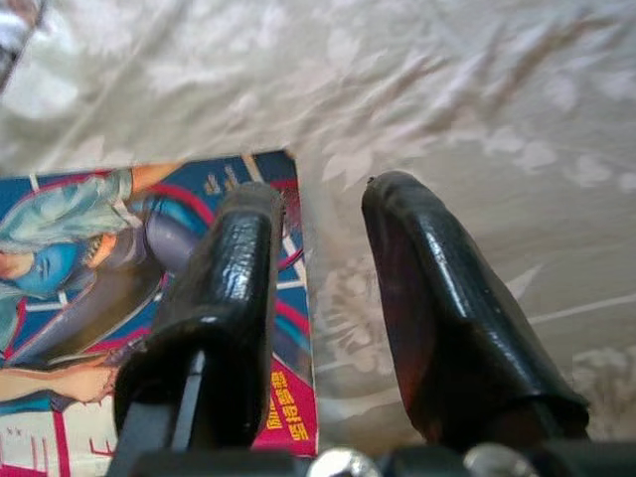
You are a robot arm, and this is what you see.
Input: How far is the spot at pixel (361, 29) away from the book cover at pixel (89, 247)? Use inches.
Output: Best guess: 9.7 inches.
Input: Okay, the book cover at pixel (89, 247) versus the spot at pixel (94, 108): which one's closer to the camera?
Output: The book cover at pixel (89, 247).
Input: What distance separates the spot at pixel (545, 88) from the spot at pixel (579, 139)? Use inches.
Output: Approximately 1.9 inches.
